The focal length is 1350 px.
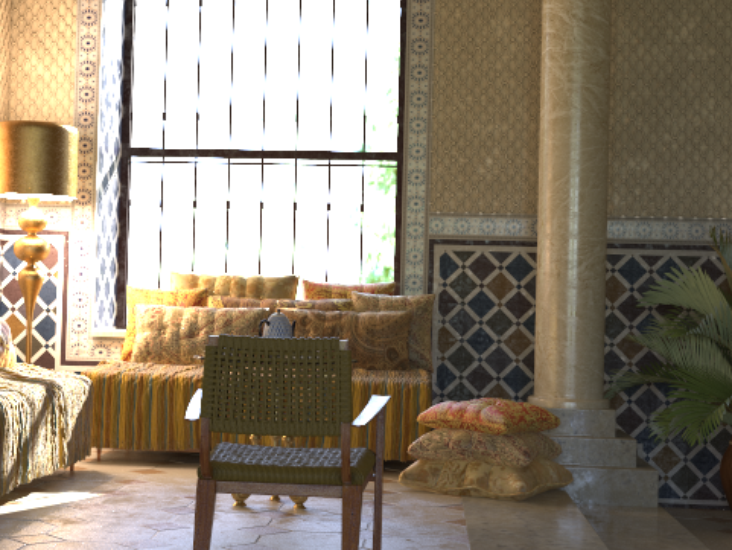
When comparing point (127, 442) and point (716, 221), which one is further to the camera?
point (716, 221)

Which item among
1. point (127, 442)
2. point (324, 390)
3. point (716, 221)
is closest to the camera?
point (324, 390)

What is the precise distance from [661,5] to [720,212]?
1912 millimetres

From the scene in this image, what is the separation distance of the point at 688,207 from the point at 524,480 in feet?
12.0

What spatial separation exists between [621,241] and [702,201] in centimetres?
78

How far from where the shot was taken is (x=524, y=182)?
12109 mm

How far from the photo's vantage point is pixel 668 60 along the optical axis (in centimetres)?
1207

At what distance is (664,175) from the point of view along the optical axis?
39.6ft

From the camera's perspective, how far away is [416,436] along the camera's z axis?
35.4 feet

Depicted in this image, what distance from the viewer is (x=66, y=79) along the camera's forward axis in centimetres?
1232

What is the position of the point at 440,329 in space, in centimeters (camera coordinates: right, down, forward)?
(66, 49, 1212)

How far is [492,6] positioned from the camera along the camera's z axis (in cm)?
1216

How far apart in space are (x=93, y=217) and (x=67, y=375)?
98.1 inches

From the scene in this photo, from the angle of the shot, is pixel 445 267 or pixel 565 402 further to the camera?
pixel 445 267

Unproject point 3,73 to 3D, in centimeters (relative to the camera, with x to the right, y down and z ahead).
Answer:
(-331, -184, 1217)

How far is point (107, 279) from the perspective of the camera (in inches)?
504

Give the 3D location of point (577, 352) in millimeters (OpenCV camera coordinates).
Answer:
(1728, 635, 11138)

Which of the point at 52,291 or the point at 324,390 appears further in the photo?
the point at 52,291

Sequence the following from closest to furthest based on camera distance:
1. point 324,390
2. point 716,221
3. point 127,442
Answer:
point 324,390
point 127,442
point 716,221

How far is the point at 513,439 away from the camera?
9647mm

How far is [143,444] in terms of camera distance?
35.7ft

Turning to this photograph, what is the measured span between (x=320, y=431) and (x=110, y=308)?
7.60m

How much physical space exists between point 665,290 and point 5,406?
5418mm
